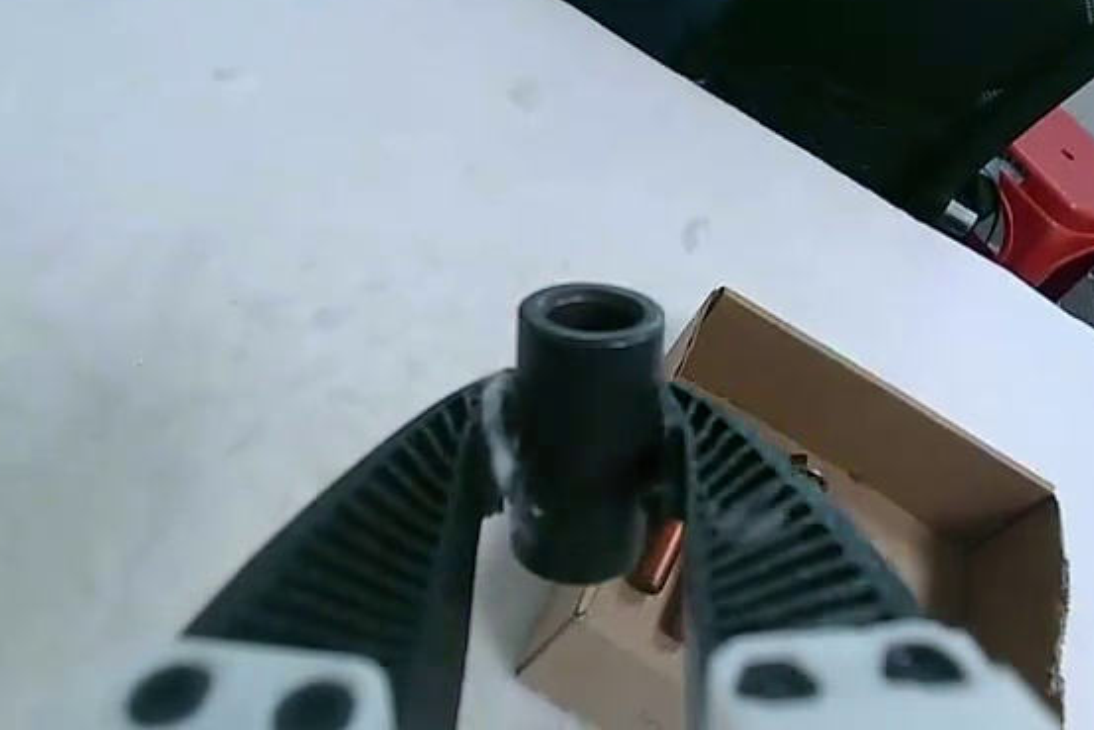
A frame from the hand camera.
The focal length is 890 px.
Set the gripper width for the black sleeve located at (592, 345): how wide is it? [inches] roughly 0.9in
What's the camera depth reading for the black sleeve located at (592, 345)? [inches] roughly 4.5in
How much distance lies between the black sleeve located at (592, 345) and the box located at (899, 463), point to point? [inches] roughly 11.3in
